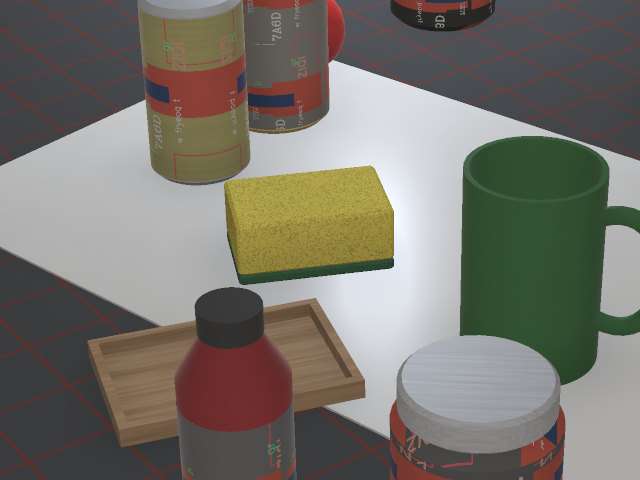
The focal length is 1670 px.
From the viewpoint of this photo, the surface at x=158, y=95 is 106 cm away.
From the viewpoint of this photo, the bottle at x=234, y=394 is 72 cm away.
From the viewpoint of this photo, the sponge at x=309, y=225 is 96 cm away.
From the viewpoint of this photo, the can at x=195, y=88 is 104 cm away.
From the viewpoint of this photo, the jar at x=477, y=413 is 64 cm away.
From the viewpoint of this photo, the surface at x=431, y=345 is 68 cm away.
